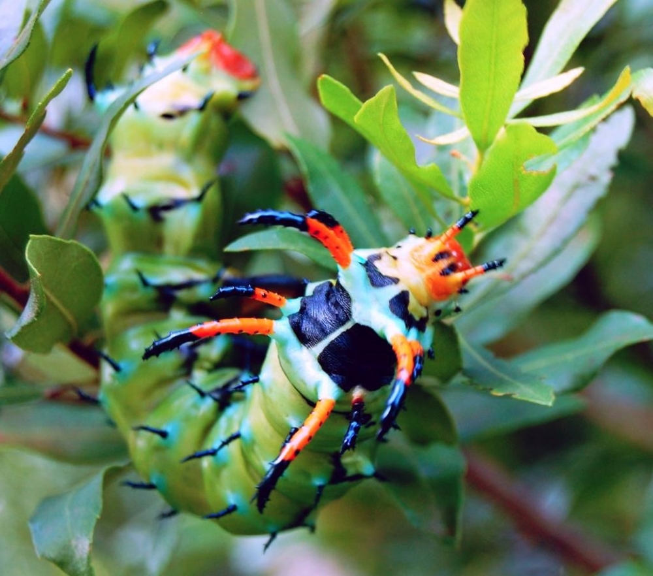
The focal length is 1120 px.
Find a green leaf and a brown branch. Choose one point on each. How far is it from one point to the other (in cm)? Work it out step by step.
Green leaf: pixel (553, 211), depth ≈ 22.8 cm
Brown branch: pixel (537, 516), depth ≈ 30.5 cm
Difference in the image plane ≈ 7.9 cm
Depth difference = 30.5 - 22.8 = 7.7 cm
Straight-line distance = √(difference in the image plane² + depth difference²) = √(7.9² + 7.7²) = 11.0 cm
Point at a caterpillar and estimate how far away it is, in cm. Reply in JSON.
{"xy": [317, 374], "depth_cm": 17.3}
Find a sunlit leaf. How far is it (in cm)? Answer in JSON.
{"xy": [57, 293], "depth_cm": 19.9}
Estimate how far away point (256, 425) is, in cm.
19.4
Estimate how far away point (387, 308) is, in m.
0.169
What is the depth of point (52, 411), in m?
0.257
